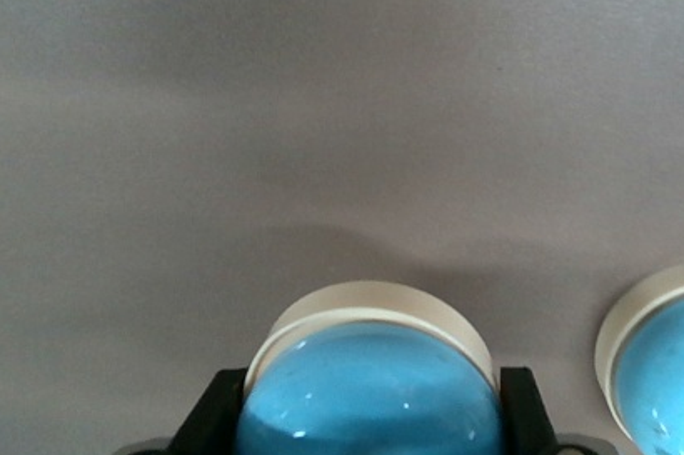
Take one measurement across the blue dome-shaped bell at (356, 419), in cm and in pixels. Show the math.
True size ≈ 5.3 cm
Edges: (239, 419), (501, 419)
Apparent size = 501 - 239 = 262 px
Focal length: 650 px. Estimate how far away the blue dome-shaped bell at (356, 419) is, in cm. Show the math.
Distance = focal length · true size / apparent size = 650 · 5.3 / 262 = 13.1 cm
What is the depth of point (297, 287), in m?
0.196
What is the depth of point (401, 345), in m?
0.128
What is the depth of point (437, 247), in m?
0.190
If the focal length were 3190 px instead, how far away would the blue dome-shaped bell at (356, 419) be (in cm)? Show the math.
Distance = focal length · true size / apparent size = 3190 · 5.3 / 262 = 64.5 cm
